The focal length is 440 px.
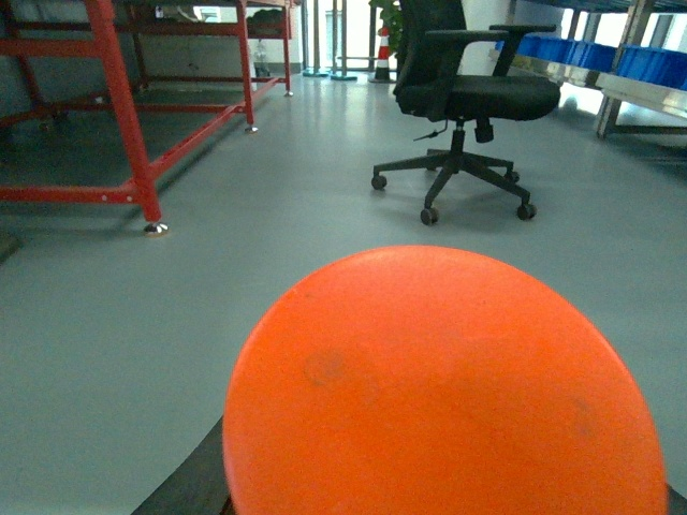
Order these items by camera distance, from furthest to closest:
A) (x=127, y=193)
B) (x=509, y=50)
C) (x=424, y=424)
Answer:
1. (x=509, y=50)
2. (x=127, y=193)
3. (x=424, y=424)

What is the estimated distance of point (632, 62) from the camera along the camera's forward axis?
85.83 inches

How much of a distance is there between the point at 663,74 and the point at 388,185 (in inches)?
55.64

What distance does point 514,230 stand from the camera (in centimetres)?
151.4

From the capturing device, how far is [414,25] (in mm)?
1427

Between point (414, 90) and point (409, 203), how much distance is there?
1.389 ft

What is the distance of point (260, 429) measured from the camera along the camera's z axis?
0.066 meters

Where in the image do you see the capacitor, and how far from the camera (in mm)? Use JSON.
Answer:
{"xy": [444, 385], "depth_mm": 67}

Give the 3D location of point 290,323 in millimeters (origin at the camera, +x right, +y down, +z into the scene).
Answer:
(-11, 10, 77)

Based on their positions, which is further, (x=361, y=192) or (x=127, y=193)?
(x=361, y=192)

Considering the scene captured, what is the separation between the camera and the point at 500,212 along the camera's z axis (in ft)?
5.403

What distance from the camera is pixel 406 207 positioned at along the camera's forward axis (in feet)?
5.485

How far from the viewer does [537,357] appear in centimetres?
7.0

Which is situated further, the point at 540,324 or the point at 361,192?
the point at 361,192

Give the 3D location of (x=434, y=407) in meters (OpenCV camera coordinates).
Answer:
(0.012, 0.021, 0.065)

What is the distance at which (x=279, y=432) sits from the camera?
0.213 feet

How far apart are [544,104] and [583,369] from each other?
159.5 centimetres
